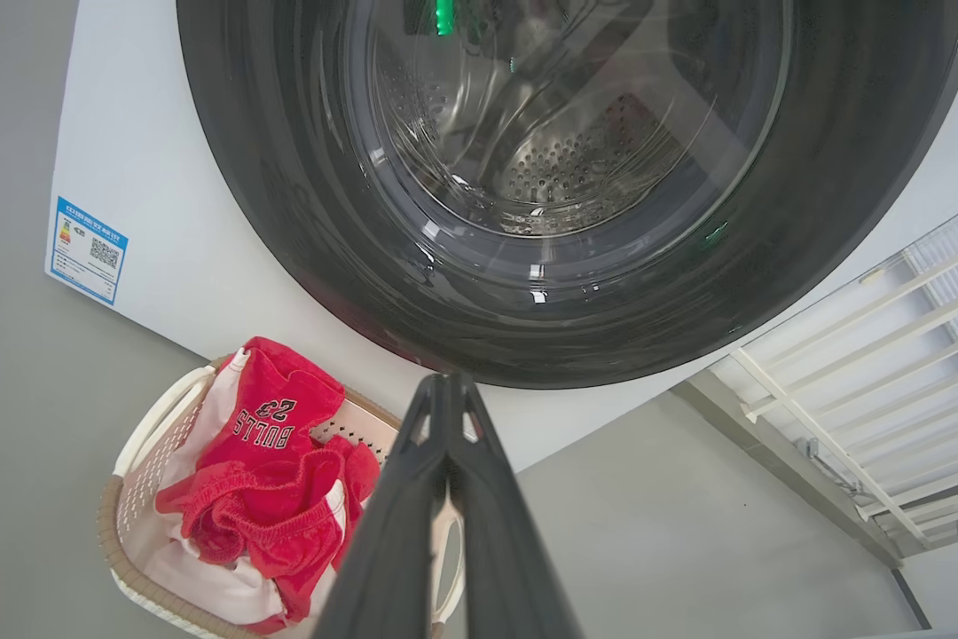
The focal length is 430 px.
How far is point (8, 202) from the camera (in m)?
0.43
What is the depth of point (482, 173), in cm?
38.6
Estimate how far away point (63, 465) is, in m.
0.36
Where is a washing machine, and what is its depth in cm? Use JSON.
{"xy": [272, 147], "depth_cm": 32.6}
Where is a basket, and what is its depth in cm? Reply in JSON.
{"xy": [364, 422], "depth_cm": 48.1}
